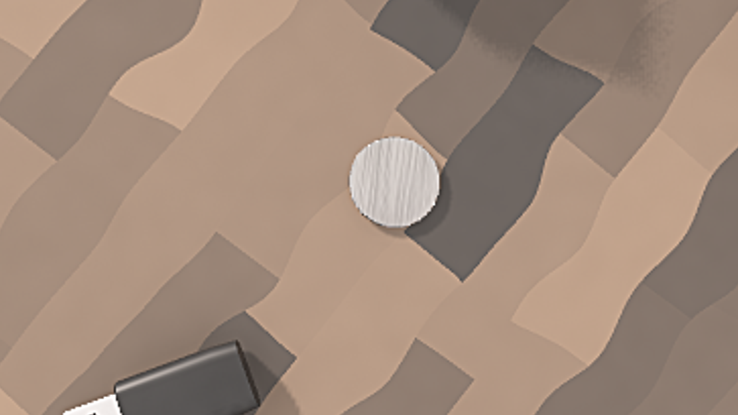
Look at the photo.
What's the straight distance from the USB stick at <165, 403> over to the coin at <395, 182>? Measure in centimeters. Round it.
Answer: 7cm
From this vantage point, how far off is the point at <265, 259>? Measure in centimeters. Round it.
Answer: 22cm
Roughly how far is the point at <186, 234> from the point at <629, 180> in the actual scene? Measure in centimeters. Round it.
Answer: 11cm
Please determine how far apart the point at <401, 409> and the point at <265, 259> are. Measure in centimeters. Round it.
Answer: 5cm
